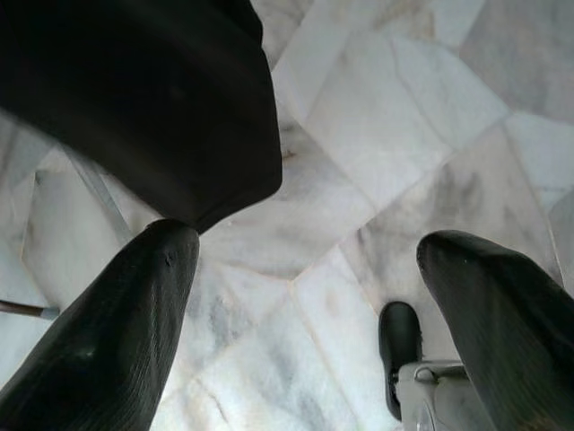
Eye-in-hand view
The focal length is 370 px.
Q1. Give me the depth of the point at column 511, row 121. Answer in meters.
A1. 0.661 meters

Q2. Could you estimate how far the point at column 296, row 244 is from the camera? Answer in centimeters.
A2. 68.7 centimeters

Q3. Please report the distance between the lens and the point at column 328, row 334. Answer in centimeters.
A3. 65.0 centimeters

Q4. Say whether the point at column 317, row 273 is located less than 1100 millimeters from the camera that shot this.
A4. Yep

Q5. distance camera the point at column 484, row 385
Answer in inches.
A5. 2.9 inches

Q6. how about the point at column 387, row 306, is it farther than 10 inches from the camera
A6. Yep

